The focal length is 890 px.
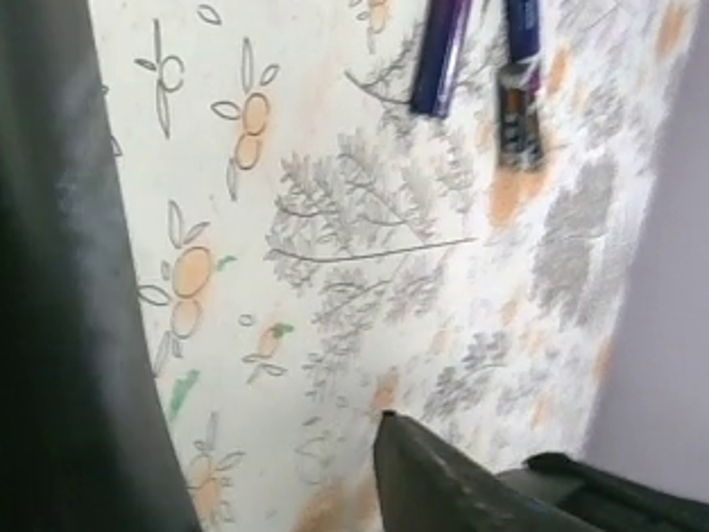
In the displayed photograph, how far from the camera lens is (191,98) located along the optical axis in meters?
0.169

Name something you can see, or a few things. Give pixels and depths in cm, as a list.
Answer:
- remote control (3, 227): 9.9 cm

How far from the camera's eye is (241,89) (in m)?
0.184

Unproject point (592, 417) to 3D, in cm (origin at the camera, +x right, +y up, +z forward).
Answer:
(18.4, -12.0, 72.7)

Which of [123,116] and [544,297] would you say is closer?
[123,116]

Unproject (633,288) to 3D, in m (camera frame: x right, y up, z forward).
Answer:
(0.219, -0.020, 0.752)

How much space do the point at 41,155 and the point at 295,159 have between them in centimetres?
11.5

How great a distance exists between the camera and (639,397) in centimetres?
75.4

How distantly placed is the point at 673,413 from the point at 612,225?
0.728ft

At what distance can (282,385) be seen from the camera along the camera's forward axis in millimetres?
231

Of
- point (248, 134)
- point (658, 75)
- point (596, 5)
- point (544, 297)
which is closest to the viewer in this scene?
point (248, 134)

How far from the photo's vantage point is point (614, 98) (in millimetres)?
511

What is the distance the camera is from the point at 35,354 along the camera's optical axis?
108 mm

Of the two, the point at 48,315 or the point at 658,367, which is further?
the point at 658,367

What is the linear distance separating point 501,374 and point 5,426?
13.56 inches

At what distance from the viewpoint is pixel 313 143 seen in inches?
8.55

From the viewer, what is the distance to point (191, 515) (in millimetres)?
149
